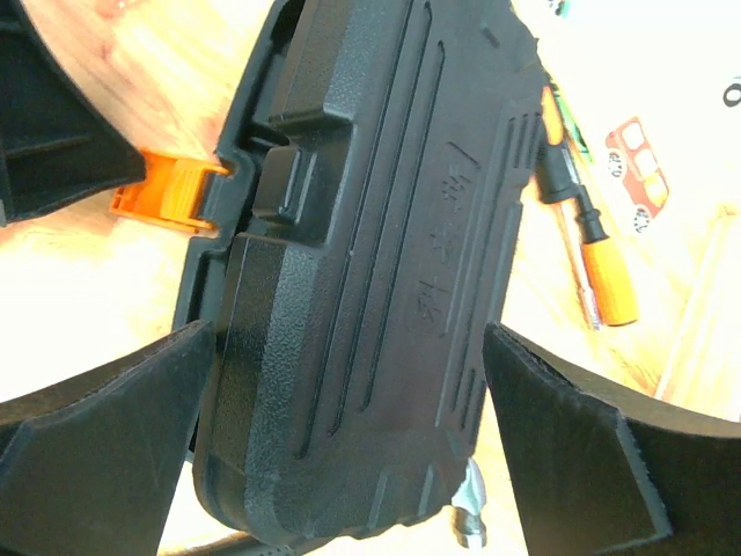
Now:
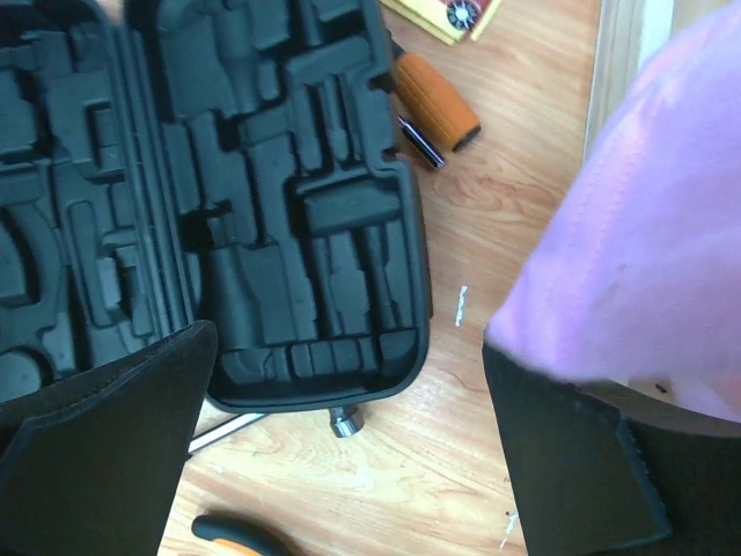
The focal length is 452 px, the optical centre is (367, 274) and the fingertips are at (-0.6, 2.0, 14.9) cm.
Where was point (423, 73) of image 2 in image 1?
[614, 262]
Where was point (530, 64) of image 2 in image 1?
[661, 275]
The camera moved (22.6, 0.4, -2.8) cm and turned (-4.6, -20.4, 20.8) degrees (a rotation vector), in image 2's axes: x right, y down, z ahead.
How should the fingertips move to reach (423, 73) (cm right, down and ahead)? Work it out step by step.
Same point in image 1: (614, 262)
Lens distortion: small
Without the rotation = (614, 262) rotated by (4.6, 20.4, -20.8) degrees = (852, 62)
Shift in x = 852 − 423 = 429 px
Pixels from centre = 852 − 367 = 485 px
Depth = (focal length × move right − pixels from centre × move ahead) / shift = (452 × 22.6 − 485 × (-2.8)) / 429 = (10215.2 − (-1358)) / 429 = 11573.2 / 429 = 27.0 cm
Right of the camera = (x − centre x) × depth / focal length = (423 − 367) × 27.0 / 452 = 3.3 cm
Down from the camera = (y − centre y) × depth / focal length = (73 − 274) × 27.0 / 452 = -12.0 cm
From the fingertips = (right, down, depth) − fingertips = (3.3, -12.0, 27.0) − (-0.6, 2.0, 14.9) = (3.9, -14.0, 12.1) cm
Would closing now pinch that exact spot? no
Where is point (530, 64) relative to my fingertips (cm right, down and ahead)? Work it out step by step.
Same point in image 1: (661, 275)
Lens distortion: small
Without the rotation = (661, 275) rotated by (4.6, 20.4, -20.8) degrees = (942, 46)
Shift in x = 942 − 530 = 412 px
Pixels from centre = 942 − 367 = 575 px
Depth = (focal length × move right − pixels from centre × move ahead) / shift = (452 × 22.6 − 575 × (-2.8)) / 412 = (10215.2 − (-1610)) / 412 = 11825.2 / 412 = 28.7 cm
Right of the camera ≈ 10.5 cm
Down from the camera ≈ -13.5 cm
From the fingertips = (right, down, depth) − fingertips = (10.5, -13.5, 28.7) − (-0.6, 2.0, 14.9) = (11.1, -15.5, 13.8) cm
Would closing now pinch that exact spot? no
